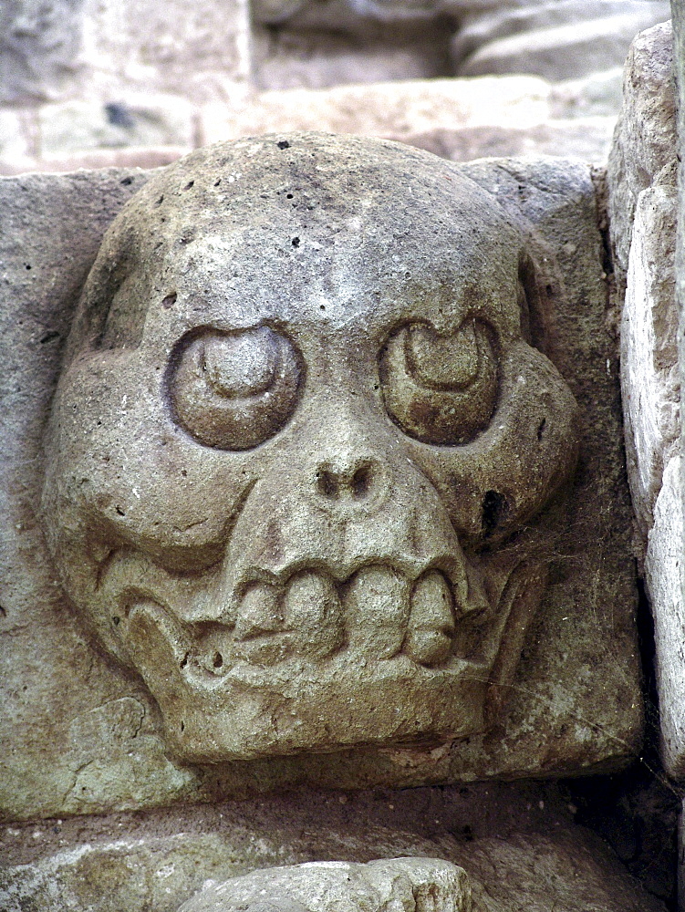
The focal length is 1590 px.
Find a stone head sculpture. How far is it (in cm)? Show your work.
Location: (307, 449)
Opposite edges: (303, 750), (312, 134)
Size in pixels = sqrt((312 - 303)^2 + (750 - 134)^2) = 616 px
Actual size ≈ 50.0 cm
Depth = focal length * actual size / size in pixels = 1590 * 50.0 / 616 = 129.1 cm
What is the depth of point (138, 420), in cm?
128.7
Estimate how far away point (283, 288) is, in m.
1.28
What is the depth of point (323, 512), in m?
1.23
